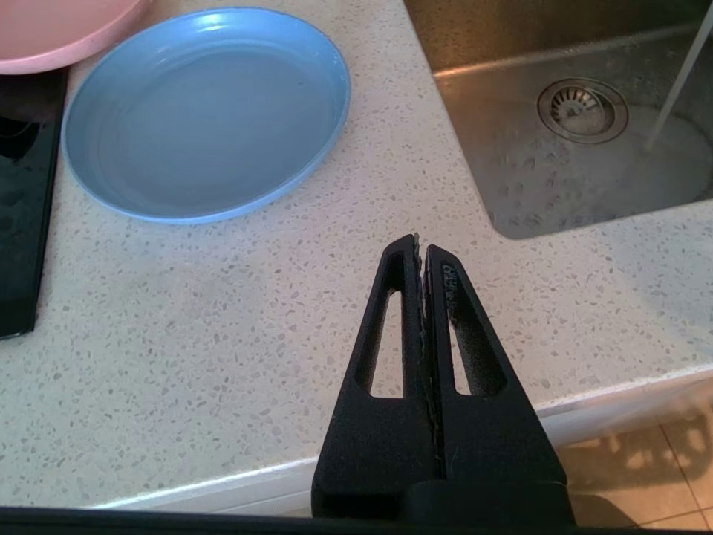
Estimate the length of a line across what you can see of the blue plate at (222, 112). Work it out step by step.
Real size: about 20.7 cm
Endpoints: (64, 157), (349, 76)
Apparent size = sqrt((349 - 64)^2 + (157 - 76)^2) = 296 px
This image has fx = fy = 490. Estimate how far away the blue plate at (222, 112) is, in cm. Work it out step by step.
Depth = focal length * real size / apparent size = 490 * 20.7 / 296 = 34.3 cm
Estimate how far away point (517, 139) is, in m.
0.588
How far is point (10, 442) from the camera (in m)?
0.262
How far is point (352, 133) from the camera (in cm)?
34.8
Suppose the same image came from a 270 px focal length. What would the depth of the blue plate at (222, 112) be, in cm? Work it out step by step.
Depth = focal length * real size / apparent size = 270 * 20.7 / 296 = 18.9 cm
